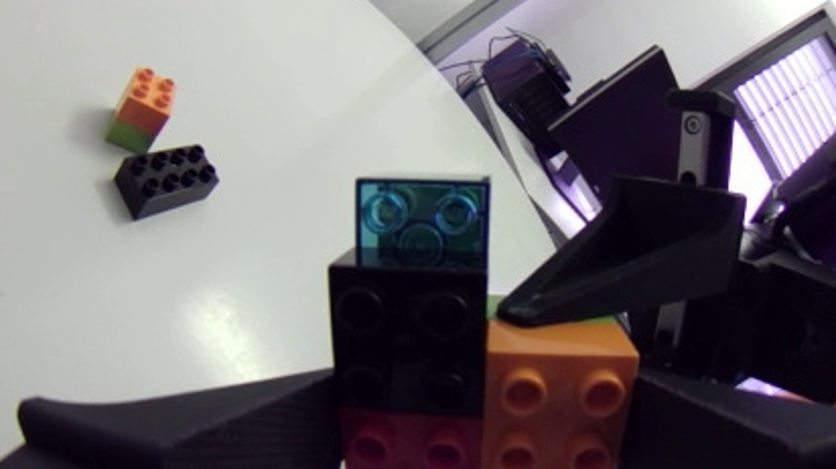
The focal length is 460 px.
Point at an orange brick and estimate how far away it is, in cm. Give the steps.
Location: (561, 394)
Edge pixels: (485, 397), (628, 397)
Span in the image = 628 - 485 = 143 px
Physical span ≈ 3.1 cm
Distance from the camera = focal length * physical span / span in the image = 460 * 3.1 / 143 = 10.0 cm
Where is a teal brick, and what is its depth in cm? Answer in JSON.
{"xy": [423, 232], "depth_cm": 10.0}
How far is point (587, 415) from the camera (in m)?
0.097
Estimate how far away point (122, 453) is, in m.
0.040
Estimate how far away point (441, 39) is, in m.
1.011
